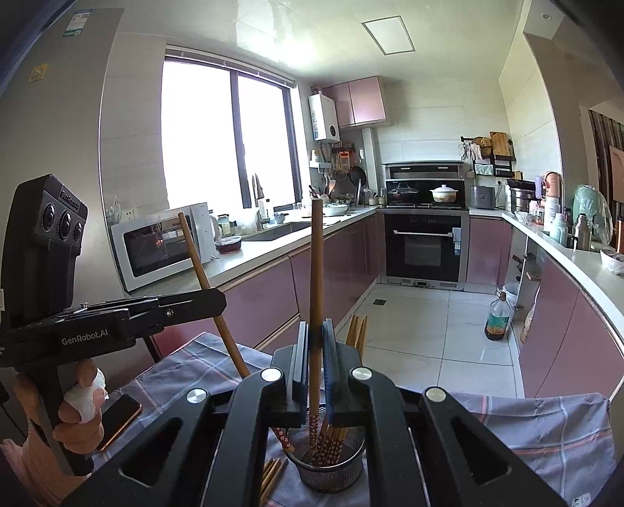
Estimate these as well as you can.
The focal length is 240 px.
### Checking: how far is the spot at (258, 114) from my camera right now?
About 1.76 meters from the camera.

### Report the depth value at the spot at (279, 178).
2.13 meters.

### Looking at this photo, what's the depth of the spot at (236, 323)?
Its depth is about 0.89 meters.

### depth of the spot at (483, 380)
The depth is 1.03 meters.

